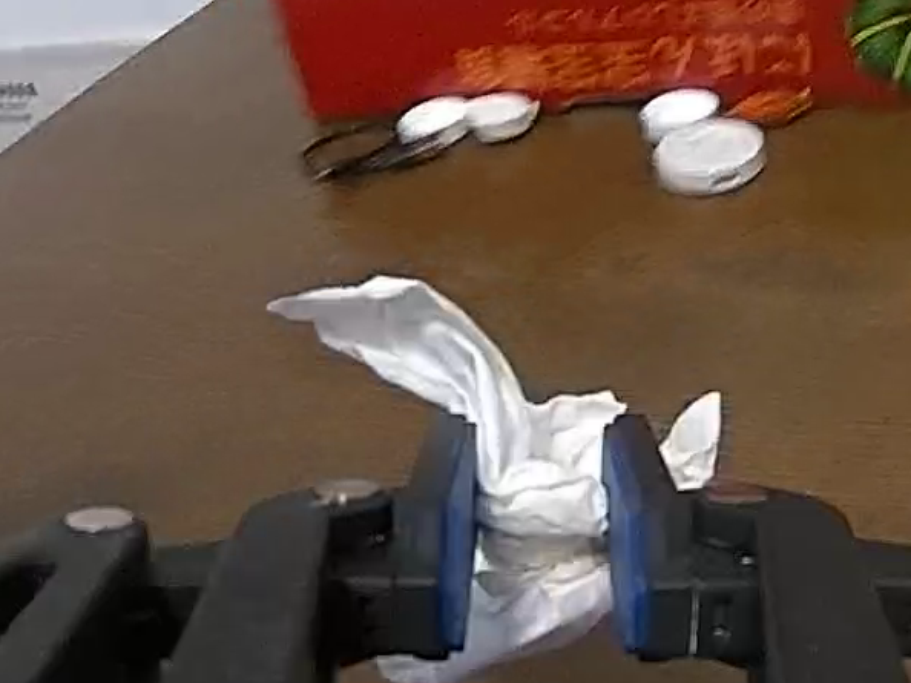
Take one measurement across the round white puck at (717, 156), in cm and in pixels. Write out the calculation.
True span: about 4.2 cm
Endpoints: (654, 156), (764, 156)
Span in the image = 764 - 654 = 110 px
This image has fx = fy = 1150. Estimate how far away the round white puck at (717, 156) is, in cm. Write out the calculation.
Distance = focal length * true span / span in the image = 1150 * 4.2 / 110 = 43.9 cm
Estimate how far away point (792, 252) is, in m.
0.379
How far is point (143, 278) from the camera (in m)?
0.450
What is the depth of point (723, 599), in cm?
9.2
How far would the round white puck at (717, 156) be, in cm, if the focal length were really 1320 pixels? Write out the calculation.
Distance = focal length * true span / span in the image = 1320 * 4.2 / 110 = 50.4 cm
